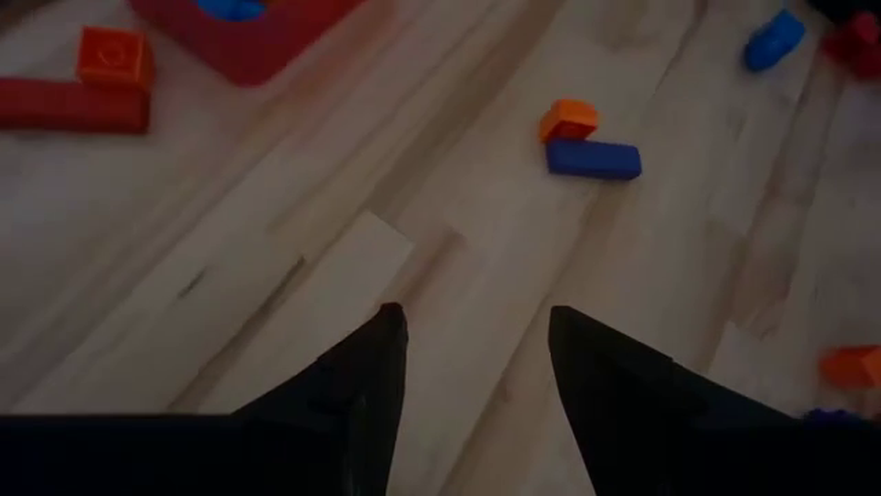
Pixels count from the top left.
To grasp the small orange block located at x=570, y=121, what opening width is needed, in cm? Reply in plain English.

About 2.8 cm across.

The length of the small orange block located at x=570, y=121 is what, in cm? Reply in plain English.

4.1 cm or so.

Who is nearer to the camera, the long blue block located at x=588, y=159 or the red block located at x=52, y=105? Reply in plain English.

The red block is the nearer one.

